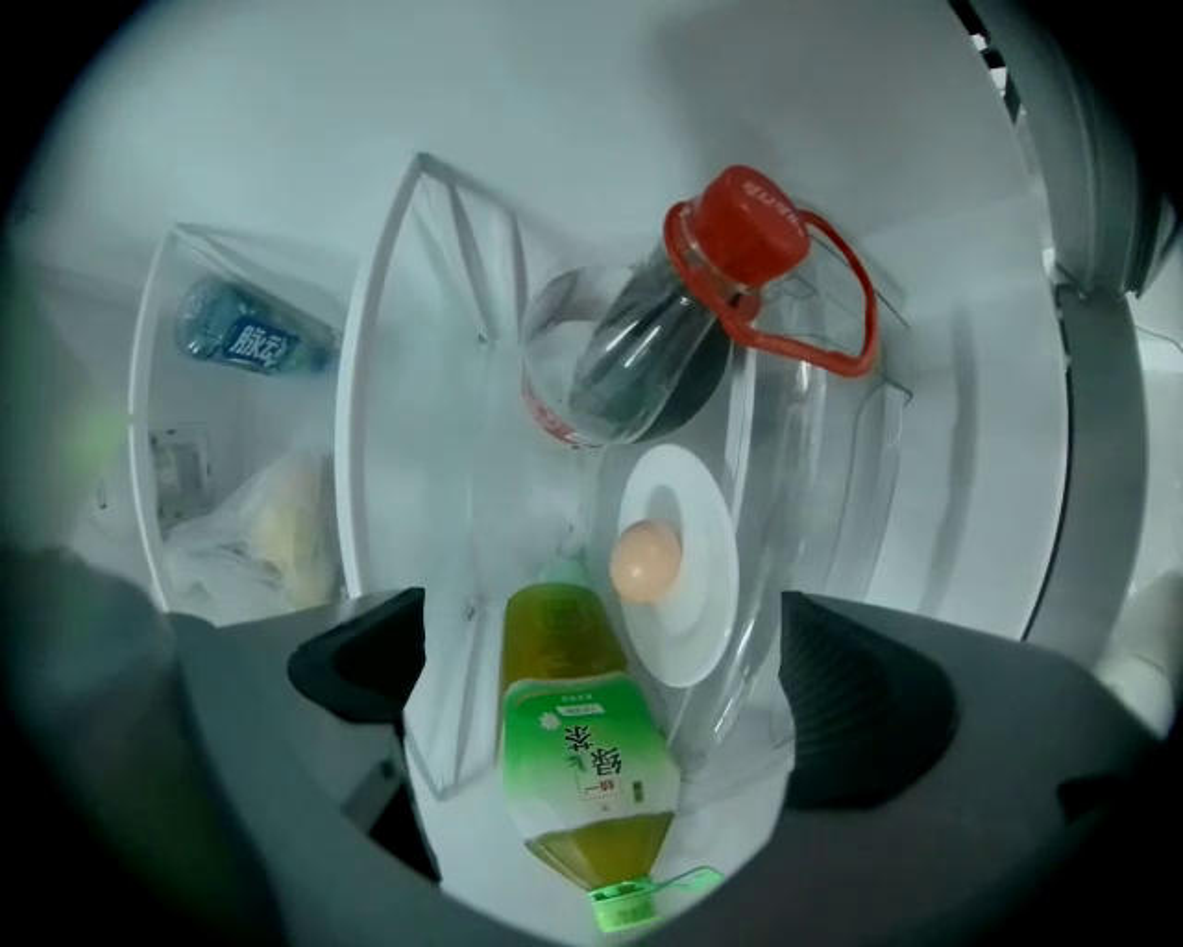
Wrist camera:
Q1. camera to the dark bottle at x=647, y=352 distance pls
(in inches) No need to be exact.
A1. Around 4 in.

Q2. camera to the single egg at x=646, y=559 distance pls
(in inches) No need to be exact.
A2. Around 6 in.

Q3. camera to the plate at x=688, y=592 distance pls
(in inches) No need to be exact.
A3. Around 6 in.

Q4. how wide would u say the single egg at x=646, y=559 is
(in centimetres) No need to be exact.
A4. Approximately 4 cm.

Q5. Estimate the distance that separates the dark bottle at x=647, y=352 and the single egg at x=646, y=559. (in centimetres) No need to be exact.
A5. 12 cm

